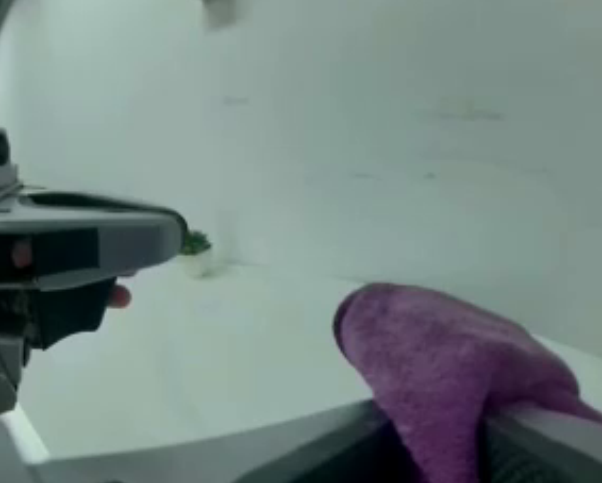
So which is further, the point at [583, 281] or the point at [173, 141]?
point at [173, 141]
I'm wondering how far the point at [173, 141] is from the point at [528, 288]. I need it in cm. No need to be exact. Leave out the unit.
77
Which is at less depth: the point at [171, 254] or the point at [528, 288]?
point at [171, 254]
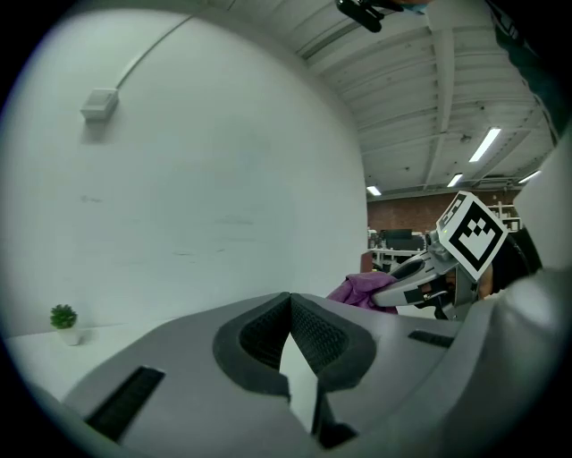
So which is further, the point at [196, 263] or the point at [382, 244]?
point at [382, 244]
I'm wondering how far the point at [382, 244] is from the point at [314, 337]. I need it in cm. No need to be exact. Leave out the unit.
386
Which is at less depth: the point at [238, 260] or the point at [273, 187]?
point at [238, 260]
